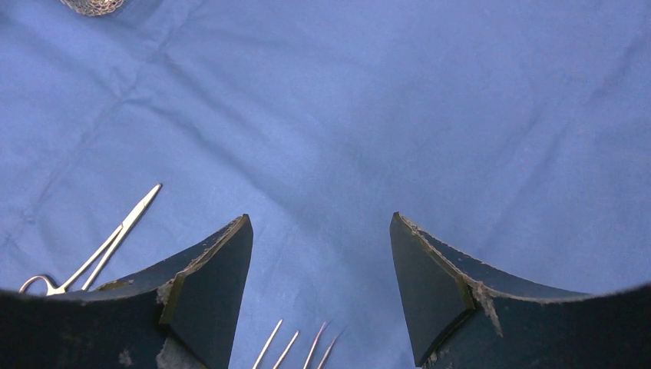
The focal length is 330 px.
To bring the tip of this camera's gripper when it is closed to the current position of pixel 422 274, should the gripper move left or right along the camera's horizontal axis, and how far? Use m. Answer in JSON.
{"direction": "right", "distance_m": 0.032}

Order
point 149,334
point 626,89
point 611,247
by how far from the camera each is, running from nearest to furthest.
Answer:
point 149,334, point 611,247, point 626,89

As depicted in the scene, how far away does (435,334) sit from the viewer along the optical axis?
0.296 feet

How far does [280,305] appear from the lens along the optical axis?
0.246 meters

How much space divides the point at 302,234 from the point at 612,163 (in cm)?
24.0

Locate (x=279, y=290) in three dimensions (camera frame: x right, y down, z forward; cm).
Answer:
(-3.4, 7.9, 24.9)

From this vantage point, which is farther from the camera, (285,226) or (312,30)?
(312,30)

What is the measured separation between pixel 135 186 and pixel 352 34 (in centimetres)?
22.2

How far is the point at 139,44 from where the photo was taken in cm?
29.5

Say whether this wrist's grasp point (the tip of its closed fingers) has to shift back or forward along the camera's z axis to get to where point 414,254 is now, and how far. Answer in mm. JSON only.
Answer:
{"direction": "back", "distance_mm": 40}

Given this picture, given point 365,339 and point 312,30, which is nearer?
point 365,339

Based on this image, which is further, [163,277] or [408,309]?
[408,309]

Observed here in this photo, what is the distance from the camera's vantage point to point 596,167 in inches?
9.79

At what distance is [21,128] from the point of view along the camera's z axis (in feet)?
0.943

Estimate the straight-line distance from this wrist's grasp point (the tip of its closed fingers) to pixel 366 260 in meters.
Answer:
0.112

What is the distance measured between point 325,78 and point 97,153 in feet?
0.667

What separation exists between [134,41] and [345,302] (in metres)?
0.290

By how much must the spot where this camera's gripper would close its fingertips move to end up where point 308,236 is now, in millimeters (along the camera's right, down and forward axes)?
(-10, 22, 105)

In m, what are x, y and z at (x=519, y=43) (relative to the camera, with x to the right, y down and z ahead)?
(0.162, -0.118, 0.273)

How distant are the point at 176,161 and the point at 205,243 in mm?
189

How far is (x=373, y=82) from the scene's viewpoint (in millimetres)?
275

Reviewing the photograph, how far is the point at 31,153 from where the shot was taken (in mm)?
282

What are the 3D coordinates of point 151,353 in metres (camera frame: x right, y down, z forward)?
(-0.033, 0.032, 0.064)

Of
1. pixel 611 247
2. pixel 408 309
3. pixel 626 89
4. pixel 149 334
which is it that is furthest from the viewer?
pixel 626 89

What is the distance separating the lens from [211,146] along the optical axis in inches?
10.76

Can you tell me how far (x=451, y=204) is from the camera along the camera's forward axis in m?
0.252

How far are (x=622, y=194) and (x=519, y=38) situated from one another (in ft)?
0.475
